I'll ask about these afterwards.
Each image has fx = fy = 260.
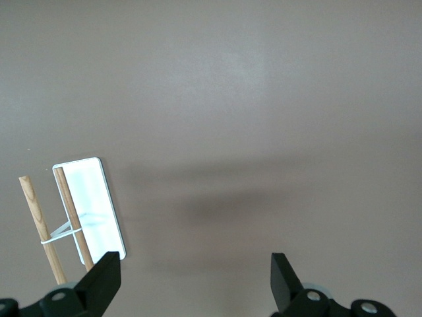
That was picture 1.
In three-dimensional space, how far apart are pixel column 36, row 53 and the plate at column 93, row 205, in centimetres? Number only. 33.0
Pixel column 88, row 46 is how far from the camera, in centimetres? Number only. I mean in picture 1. 49.8
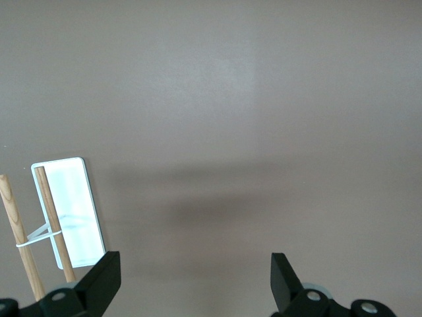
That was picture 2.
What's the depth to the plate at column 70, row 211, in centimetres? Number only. 54.4
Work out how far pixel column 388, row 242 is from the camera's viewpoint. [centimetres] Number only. 57.5
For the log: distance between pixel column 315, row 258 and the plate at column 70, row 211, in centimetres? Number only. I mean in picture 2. 55.1
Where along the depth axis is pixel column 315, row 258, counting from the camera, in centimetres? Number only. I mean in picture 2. 57.8
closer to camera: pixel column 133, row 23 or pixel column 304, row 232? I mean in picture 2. pixel column 133, row 23
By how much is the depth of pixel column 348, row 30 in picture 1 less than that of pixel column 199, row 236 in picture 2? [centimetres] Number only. 9.1
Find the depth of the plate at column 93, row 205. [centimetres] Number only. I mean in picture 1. 56.4
